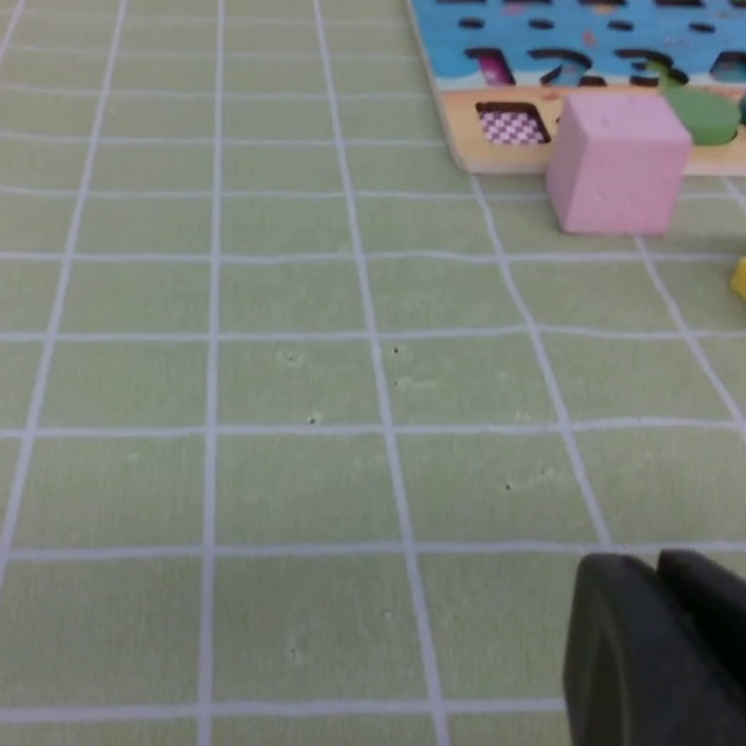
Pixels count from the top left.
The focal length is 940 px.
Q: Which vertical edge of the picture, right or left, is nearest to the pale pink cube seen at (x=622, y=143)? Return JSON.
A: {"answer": "right"}
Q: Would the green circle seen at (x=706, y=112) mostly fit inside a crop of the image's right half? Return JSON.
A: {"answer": "yes"}
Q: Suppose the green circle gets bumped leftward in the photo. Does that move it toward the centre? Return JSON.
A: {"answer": "yes"}
